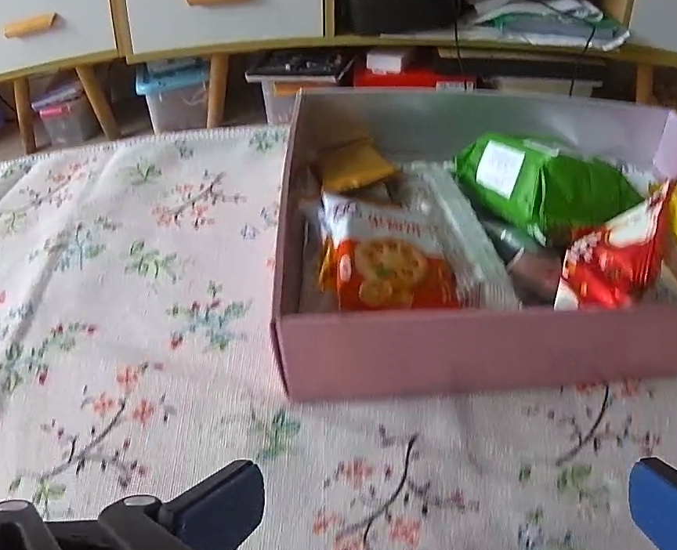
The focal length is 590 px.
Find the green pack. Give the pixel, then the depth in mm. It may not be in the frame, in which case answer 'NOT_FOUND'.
(545, 182), 233 millimetres
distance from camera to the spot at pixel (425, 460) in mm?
200
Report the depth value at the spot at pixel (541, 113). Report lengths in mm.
348
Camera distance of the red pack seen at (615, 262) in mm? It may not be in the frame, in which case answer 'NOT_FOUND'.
188
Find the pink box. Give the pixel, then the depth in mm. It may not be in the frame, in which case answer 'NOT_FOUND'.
(529, 349), 205 millimetres
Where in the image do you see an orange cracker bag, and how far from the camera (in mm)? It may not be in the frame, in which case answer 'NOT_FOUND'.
(385, 269), 211 millimetres
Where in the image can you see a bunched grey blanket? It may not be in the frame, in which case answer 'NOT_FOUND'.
NOT_FOUND
